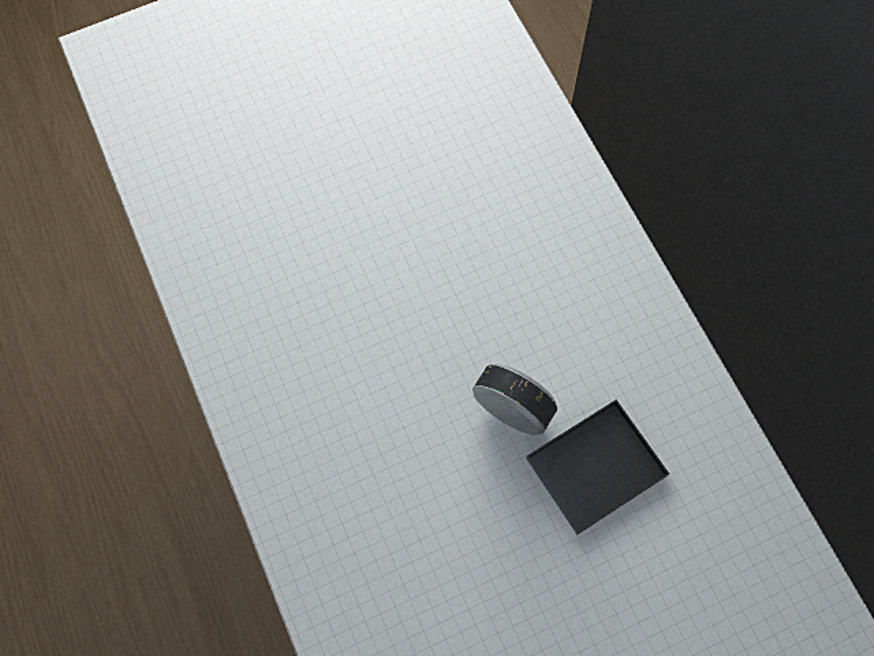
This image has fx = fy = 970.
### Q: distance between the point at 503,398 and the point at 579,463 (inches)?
5

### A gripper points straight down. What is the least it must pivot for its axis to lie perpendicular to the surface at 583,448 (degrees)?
0

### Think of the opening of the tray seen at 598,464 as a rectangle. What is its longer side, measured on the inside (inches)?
4

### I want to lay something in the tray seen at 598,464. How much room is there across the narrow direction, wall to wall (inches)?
4

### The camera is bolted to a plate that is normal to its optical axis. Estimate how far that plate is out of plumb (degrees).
70

